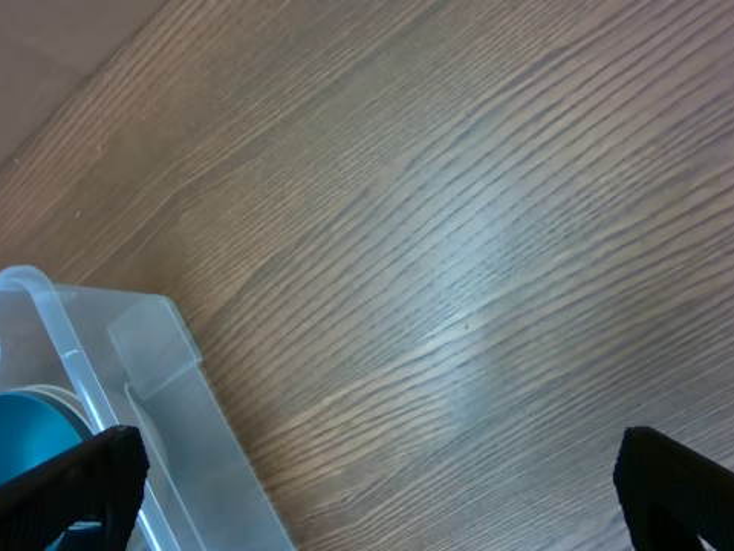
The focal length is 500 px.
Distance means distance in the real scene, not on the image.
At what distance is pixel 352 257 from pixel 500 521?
21.9cm

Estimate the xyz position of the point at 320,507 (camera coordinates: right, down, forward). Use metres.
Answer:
(-0.037, 0.184, 0.393)

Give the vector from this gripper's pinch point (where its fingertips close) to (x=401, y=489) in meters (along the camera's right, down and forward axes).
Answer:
(0.025, 0.126, 0.278)

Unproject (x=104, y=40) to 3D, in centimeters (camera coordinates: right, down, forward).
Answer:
(-23.9, -21.4, 45.1)

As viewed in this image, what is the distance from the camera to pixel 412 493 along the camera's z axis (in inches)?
14.57

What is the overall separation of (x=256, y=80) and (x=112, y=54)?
15.9 cm

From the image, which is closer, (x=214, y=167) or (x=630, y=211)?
(x=630, y=211)

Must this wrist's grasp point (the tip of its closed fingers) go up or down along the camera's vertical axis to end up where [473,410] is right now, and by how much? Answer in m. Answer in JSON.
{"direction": "down", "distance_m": 0.063}

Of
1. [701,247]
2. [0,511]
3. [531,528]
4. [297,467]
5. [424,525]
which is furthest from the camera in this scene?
[297,467]

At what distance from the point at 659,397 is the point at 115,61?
0.529 metres

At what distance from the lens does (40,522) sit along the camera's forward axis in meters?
0.070

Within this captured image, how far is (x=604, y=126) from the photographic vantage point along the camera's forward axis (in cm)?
33.1

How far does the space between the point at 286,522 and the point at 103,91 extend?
42.2 centimetres

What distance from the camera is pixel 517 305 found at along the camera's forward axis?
0.348 m

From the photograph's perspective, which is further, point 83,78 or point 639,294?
point 83,78

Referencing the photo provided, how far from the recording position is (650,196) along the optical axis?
0.322 m

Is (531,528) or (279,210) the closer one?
(531,528)

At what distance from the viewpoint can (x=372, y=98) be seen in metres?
0.383

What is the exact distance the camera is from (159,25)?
1.468 feet

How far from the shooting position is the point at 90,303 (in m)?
0.364

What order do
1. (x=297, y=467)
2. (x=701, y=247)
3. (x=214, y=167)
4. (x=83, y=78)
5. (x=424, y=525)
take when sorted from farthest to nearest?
1. (x=83, y=78)
2. (x=214, y=167)
3. (x=297, y=467)
4. (x=424, y=525)
5. (x=701, y=247)

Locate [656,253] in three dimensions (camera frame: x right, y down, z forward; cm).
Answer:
(19.0, -1.5, 32.0)

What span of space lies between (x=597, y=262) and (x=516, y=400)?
0.360ft

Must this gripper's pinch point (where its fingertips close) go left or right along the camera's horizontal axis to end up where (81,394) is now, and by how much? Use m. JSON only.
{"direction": "left", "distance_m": 0.172}

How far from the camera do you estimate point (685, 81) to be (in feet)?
1.036

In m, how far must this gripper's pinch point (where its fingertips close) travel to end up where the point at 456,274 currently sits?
0.276

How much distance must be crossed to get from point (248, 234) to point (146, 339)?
133mm
